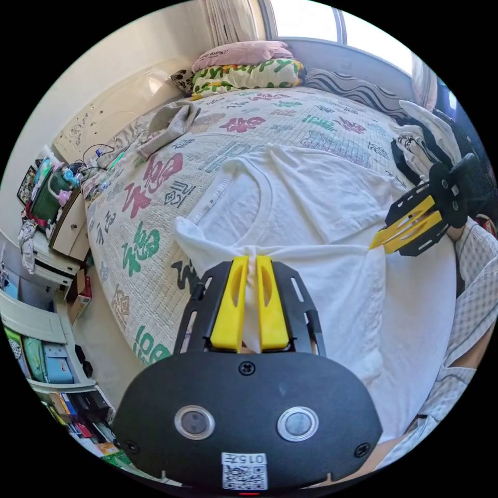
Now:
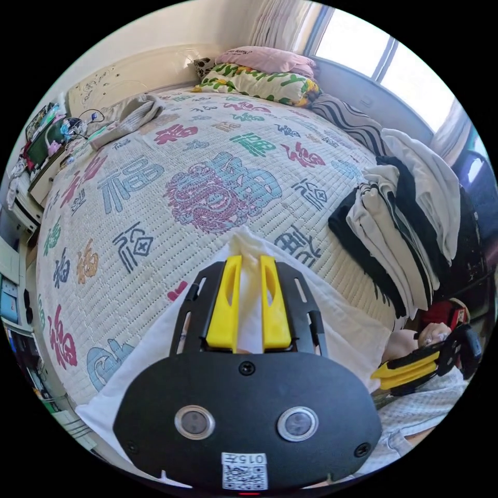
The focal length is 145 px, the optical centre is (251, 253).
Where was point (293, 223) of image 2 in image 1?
[385, 170]
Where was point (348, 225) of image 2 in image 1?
[408, 166]
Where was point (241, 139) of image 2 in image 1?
[310, 120]
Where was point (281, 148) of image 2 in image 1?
[336, 122]
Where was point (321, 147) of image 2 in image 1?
[351, 116]
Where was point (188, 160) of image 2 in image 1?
[292, 138]
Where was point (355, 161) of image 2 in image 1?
[375, 121]
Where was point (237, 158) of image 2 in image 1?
[325, 134]
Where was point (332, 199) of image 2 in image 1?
[389, 153]
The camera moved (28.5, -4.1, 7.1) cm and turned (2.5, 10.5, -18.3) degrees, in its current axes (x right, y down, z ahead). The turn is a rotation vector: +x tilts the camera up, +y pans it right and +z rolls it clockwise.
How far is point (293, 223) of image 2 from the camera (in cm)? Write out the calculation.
In image 1: (385, 170)
Lens distortion: too large to triangulate
Depth ≈ 24.9 cm
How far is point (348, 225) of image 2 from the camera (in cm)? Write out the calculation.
In image 1: (408, 166)
Lens distortion: too large to triangulate
Depth ≈ 23.8 cm
